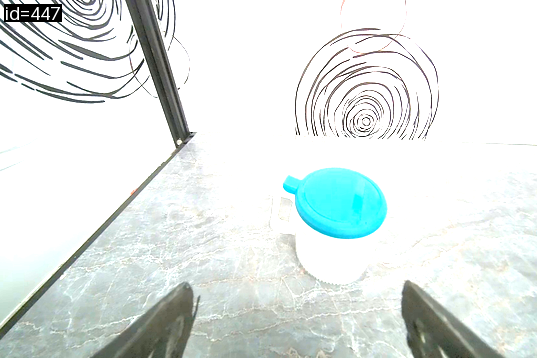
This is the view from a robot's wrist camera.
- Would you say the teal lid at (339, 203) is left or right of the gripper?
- Right
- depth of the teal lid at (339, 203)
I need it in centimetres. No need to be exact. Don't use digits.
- Nineteen centimetres
